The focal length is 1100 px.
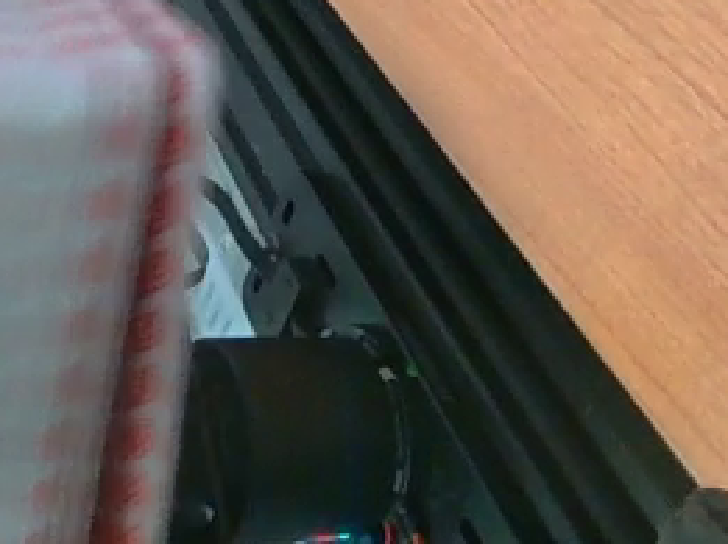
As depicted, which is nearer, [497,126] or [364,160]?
[497,126]

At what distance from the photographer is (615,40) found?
28.2 centimetres

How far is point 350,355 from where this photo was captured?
1.128ft

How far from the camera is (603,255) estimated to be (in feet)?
0.941

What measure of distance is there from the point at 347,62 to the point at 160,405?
0.348 metres

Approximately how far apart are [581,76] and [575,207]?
34 mm

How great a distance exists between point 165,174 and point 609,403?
0.810 feet

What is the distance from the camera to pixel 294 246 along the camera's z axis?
0.408 metres

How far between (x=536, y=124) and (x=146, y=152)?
258 mm

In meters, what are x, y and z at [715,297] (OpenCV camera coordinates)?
(0.077, 0.005, 0.259)

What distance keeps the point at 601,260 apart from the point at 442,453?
0.080 meters

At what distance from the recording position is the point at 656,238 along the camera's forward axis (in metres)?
0.272

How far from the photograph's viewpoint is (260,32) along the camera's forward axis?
45.3cm

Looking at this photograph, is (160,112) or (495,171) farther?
(495,171)

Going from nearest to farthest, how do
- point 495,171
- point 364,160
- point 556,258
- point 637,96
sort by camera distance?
point 637,96 < point 556,258 < point 495,171 < point 364,160

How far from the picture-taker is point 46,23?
0.208 ft

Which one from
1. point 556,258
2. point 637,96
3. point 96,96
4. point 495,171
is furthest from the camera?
point 495,171

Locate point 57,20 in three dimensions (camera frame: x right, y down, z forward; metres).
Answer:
(-0.019, -0.015, 0.064)

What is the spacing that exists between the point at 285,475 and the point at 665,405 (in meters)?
0.107

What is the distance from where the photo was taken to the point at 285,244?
0.413 meters

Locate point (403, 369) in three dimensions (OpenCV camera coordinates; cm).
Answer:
(1.1, 2.9, 34.4)

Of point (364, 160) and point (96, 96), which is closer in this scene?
point (96, 96)

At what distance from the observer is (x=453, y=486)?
0.326 m
